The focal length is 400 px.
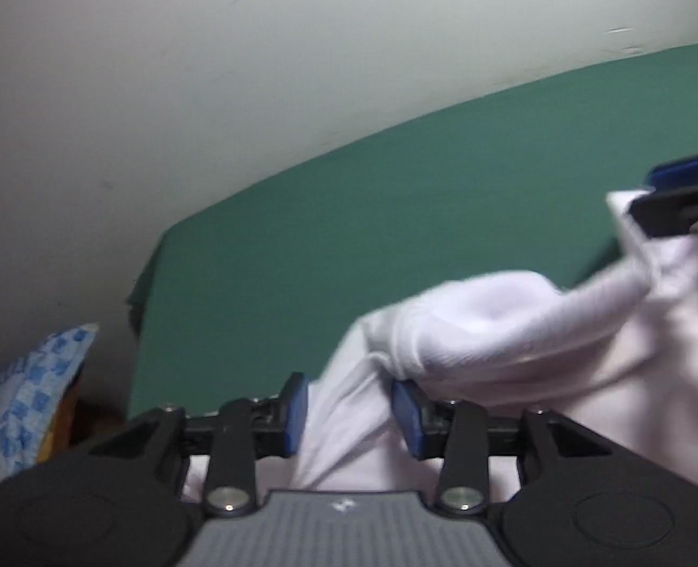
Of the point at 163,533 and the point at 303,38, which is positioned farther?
the point at 303,38

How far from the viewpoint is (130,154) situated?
32.7cm

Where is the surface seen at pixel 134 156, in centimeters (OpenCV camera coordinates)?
(-20.5, -12.1, 33.0)

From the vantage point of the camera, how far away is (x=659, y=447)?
10.8 cm

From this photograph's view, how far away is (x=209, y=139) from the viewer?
336 mm

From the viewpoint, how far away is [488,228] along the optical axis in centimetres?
20.4

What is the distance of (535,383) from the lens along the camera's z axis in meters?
0.139

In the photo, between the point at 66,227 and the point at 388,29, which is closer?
the point at 388,29

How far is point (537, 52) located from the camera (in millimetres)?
316

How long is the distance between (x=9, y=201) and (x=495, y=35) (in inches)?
21.00

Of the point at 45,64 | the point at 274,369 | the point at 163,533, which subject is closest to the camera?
the point at 163,533

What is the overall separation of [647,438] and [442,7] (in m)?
0.345

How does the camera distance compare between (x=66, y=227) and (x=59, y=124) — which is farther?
(x=66, y=227)

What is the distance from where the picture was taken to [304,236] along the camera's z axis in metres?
0.255

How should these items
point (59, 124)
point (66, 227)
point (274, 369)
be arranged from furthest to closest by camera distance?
point (66, 227)
point (59, 124)
point (274, 369)

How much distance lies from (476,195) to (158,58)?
0.279m

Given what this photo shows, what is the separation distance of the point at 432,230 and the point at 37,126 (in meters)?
0.373

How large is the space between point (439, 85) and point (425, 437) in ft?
1.100

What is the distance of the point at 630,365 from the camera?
129 millimetres

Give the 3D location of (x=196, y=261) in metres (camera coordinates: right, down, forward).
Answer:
(-0.114, -0.016, 0.284)

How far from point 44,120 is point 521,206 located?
40.9cm

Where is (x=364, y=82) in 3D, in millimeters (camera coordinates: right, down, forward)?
(14, -179, 325)

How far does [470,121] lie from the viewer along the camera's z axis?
27.5 cm
